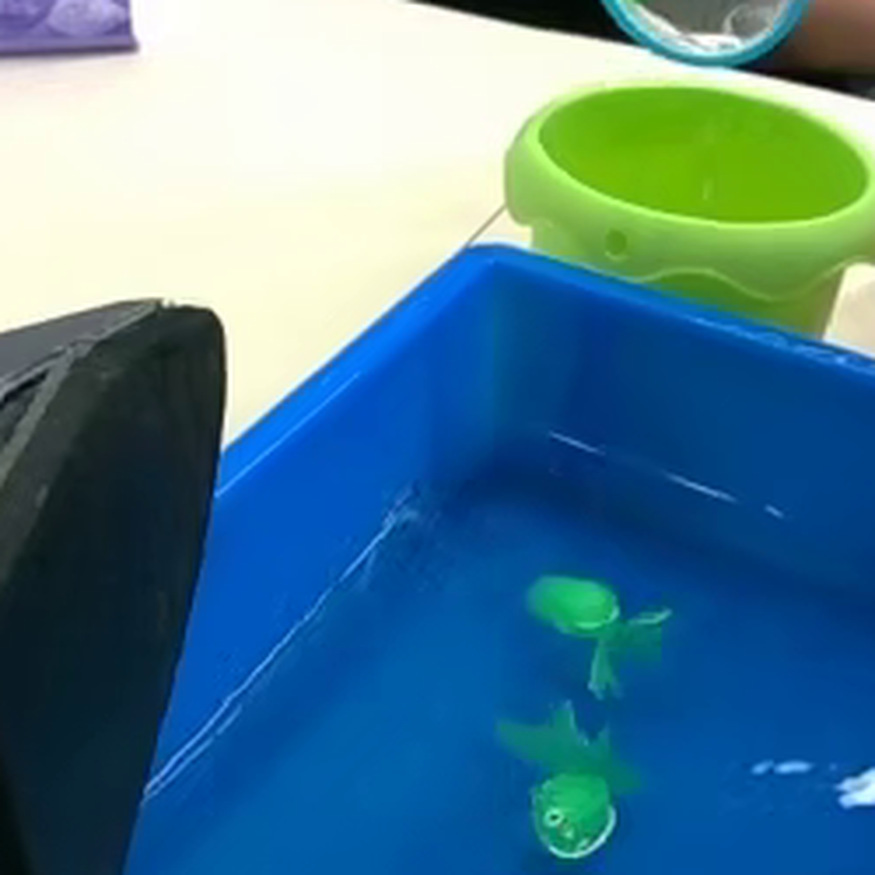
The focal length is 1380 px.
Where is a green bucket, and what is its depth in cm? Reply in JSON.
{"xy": [719, 239], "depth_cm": 37.1}
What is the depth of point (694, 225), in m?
0.369
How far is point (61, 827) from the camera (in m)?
0.068
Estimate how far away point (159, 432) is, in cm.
8.3
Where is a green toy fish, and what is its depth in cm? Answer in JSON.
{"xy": [579, 607], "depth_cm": 35.2}
